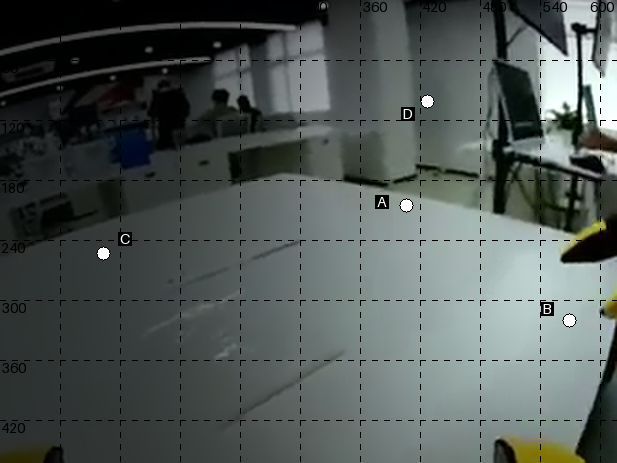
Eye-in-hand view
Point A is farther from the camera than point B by 54.0 centimetres.
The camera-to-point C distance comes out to 77.1 centimetres.
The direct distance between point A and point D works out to 473.4 centimetres.
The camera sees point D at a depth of 507.5 centimetres.
